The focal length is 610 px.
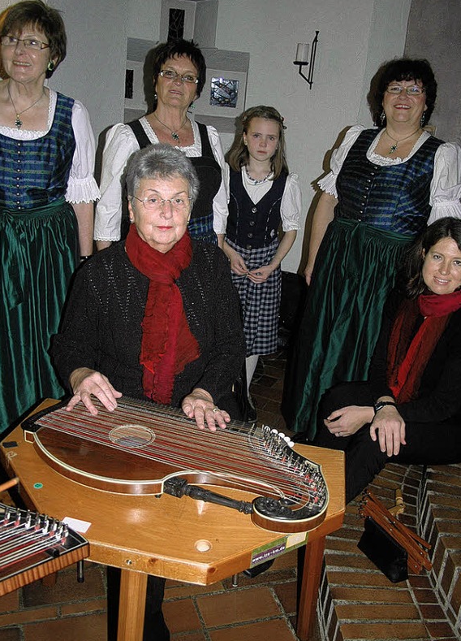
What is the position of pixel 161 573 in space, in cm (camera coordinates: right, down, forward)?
(-13, 46, 111)

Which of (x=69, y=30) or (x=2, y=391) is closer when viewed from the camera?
(x=2, y=391)

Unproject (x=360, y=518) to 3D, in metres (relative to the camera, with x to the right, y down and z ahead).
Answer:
(0.42, 0.64, 1.97)

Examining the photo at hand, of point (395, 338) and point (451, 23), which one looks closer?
point (395, 338)

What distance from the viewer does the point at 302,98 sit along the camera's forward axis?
423cm

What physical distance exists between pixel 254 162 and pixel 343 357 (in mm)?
968

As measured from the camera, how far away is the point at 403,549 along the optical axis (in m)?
1.73

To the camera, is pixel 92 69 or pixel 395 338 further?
pixel 92 69

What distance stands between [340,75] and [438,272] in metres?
2.44

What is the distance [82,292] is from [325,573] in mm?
1065

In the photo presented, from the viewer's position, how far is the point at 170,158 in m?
1.69

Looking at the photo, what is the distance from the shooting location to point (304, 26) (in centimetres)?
412

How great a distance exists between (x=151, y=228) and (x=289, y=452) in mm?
724

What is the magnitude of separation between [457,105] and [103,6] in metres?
2.43

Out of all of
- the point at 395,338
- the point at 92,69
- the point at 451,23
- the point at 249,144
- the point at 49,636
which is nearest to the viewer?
the point at 49,636

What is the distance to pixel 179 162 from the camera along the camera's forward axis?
5.56 ft

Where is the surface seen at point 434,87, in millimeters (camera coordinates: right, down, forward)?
(789, -900, 2376)

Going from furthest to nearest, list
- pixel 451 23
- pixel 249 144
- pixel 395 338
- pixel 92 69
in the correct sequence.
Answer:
1. pixel 451 23
2. pixel 92 69
3. pixel 249 144
4. pixel 395 338

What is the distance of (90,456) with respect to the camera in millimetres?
1286

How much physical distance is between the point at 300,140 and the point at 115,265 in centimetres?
289

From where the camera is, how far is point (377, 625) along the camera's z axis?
1.59 metres

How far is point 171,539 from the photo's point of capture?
1.14 meters

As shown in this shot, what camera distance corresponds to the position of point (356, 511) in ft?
6.61
